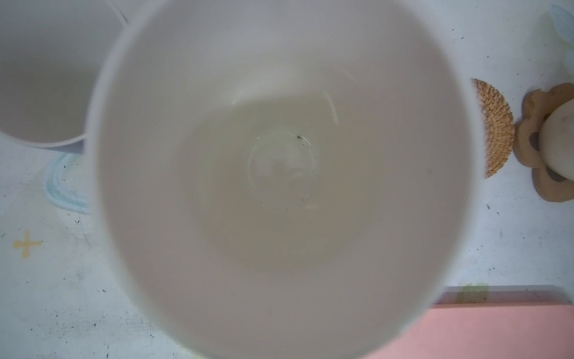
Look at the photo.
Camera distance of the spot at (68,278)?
around 19.0 cm

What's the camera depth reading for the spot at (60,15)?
around 12.0 cm

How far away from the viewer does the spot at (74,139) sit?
around 10.4 cm

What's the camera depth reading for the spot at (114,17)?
around 11.3 cm

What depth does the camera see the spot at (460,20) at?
around 23.3 cm

